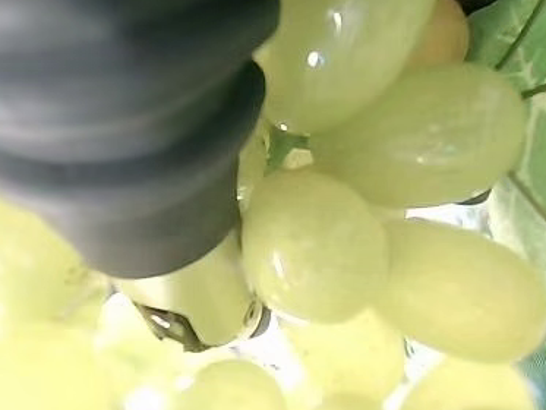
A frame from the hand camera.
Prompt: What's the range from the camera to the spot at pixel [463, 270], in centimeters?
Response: 7.5 cm

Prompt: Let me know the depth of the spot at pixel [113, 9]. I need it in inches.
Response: 1.6 in

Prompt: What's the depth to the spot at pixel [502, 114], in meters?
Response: 0.075 m

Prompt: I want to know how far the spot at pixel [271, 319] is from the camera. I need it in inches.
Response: 3.1 in

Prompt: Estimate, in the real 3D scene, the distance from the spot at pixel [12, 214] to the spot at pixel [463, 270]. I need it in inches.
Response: 2.7 in

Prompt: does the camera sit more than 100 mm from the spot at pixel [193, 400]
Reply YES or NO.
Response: NO

